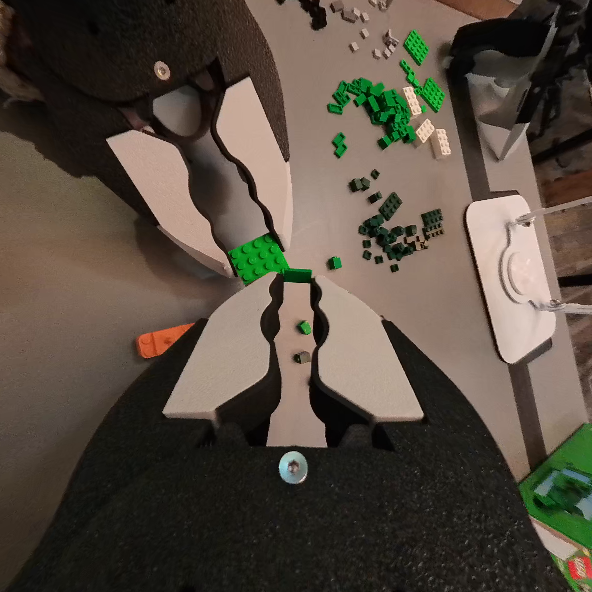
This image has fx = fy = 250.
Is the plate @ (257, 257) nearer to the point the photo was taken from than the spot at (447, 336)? yes
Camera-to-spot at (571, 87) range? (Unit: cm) around 223.2 cm
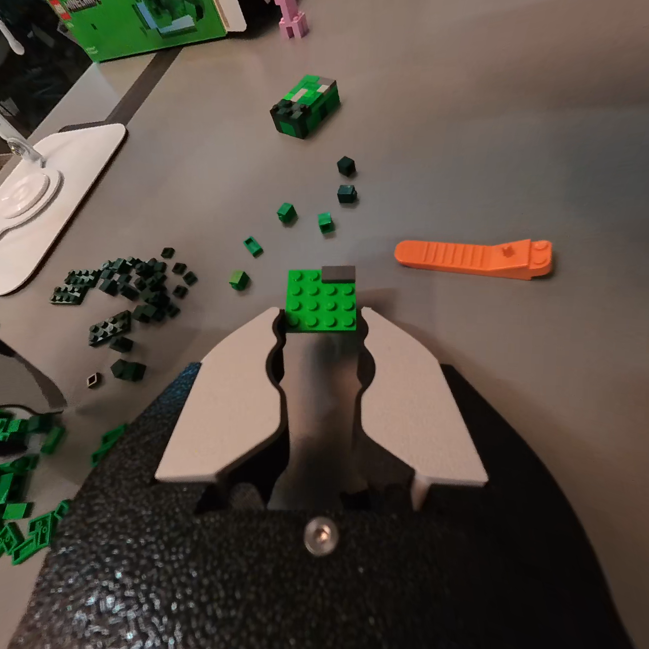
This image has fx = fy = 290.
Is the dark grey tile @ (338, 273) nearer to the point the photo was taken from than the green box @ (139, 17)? yes
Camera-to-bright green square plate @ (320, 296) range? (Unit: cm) around 13.7 cm
